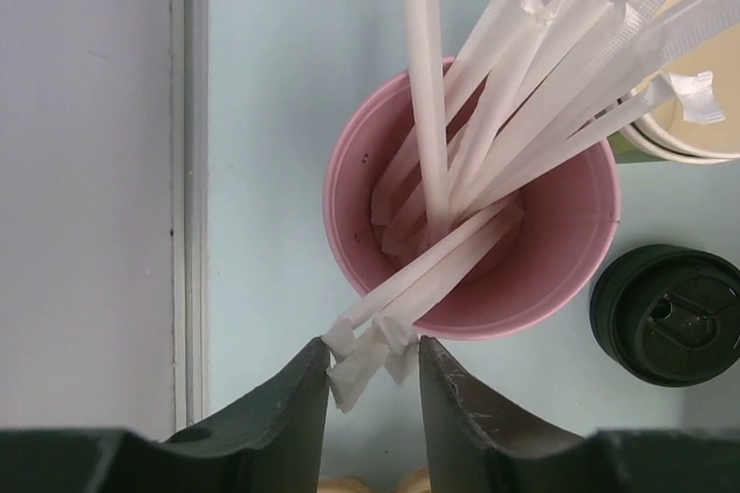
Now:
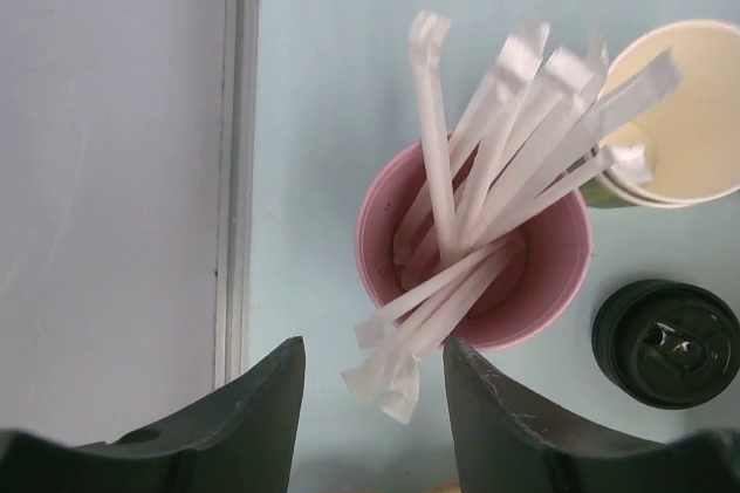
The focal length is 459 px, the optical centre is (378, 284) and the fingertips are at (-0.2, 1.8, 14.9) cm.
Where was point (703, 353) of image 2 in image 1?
[713, 327]
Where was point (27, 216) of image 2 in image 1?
out of view
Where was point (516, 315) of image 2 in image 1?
[508, 296]
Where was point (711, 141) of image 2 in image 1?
out of view
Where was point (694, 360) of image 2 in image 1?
[703, 334]
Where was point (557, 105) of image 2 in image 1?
[601, 20]
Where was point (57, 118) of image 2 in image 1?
out of view
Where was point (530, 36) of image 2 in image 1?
out of view
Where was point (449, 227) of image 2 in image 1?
[439, 186]
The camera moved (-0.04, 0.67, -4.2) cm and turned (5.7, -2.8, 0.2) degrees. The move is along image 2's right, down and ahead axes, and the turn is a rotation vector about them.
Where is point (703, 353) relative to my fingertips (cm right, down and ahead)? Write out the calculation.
Same point in image 1: (713, 327)
Lens distortion: small
Corrected for the turn = (713, 327) rotated by (-5.7, 2.8, -0.2) degrees = (754, 375)
Shift in x = 754 - 703 = 51 px
Pixels from centre = 754 - 378 = 376 px
Depth = (focal length * move right - pixels from centre * move ahead) / shift = (459 * (-0.04) - 376 * (-4.2)) / 51 = (-18.36 - (-1579.2)) / 51 = 1560.84 / 51 = 30.6 cm
Right of the camera ~ 21.9 cm
Down from the camera ~ 4.6 cm
From the fingertips = (right, down, depth) - fingertips = (21.9, 4.6, 30.6) - (-0.2, 1.8, 14.9) = (22.1, 2.8, 15.7) cm
Between the fingers? no
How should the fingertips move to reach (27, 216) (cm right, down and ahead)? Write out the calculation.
Same point in image 1: out of view, so can't triangulate
Estimated depth ~ 23.7 cm
Right of the camera ~ -18.4 cm
Down from the camera ~ -3.6 cm
From the fingertips = (right, down, depth) - fingertips = (-18.4, -3.6, 23.7) - (-0.2, 1.8, 14.9) = (-18.2, -5.4, 8.8) cm
Between the fingers? no
